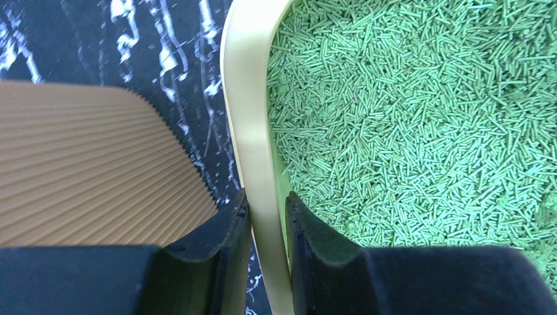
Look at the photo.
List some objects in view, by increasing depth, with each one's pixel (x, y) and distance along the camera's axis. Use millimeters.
1. brown ribbed bin: [79, 165]; 163 mm
2. green pellet litter: [395, 122]; 212 mm

